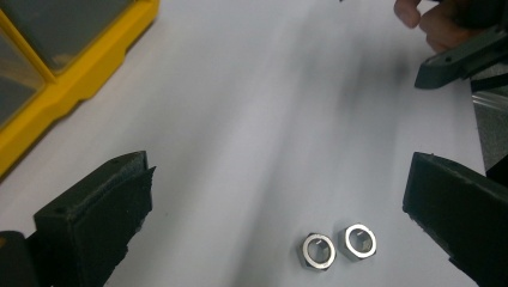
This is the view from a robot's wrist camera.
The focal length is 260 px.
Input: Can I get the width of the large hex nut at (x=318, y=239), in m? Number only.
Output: 0.020
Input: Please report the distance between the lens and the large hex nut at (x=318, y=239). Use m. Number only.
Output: 0.164
